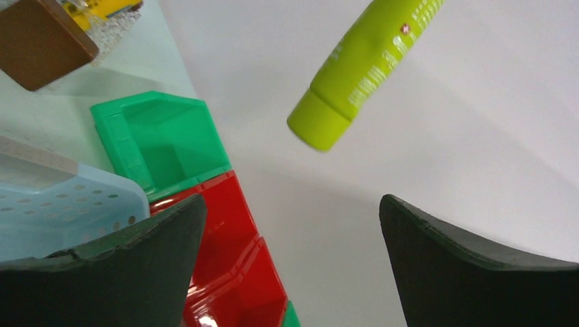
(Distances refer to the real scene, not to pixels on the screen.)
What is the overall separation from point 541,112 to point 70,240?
78.6 cm

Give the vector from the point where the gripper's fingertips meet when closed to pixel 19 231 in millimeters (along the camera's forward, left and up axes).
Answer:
(75, 210, -35)

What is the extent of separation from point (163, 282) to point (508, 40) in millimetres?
725

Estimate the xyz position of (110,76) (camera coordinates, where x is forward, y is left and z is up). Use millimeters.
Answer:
(400, 249, 122)

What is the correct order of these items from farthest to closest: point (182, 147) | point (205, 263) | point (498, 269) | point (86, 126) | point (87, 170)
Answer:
1. point (182, 147)
2. point (205, 263)
3. point (86, 126)
4. point (87, 170)
5. point (498, 269)

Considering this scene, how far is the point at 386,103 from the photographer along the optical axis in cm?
62.1

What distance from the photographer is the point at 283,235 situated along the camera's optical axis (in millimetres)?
690

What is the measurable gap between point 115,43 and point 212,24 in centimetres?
36.8

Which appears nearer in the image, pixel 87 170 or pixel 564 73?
pixel 87 170

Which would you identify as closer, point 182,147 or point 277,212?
point 182,147

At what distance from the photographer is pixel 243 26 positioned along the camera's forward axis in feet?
2.10

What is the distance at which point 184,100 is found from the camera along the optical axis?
410mm

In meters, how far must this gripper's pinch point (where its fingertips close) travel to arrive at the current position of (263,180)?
0.53

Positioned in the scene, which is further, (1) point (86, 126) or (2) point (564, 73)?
(2) point (564, 73)

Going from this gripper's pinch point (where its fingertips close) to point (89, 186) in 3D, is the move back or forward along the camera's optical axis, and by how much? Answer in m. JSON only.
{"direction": "forward", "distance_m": 0.066}

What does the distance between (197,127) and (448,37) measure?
521mm

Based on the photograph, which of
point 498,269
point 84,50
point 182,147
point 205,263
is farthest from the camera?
point 182,147

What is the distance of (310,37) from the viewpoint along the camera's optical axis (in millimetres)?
625

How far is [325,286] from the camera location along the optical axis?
2.272 ft

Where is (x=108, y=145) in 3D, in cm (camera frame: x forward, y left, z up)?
(31.7, 20.0, 2.1)

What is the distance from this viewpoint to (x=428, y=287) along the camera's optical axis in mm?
94

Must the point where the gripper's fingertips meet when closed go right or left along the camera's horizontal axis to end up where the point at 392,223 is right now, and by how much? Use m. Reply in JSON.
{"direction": "right", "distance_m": 0.044}

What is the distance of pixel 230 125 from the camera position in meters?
0.67

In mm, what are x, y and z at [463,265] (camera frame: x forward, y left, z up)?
(74, -44, -26)

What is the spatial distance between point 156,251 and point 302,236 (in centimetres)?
60.7

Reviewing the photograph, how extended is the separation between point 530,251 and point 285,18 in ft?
2.38

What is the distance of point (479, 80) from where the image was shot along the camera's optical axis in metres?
0.59
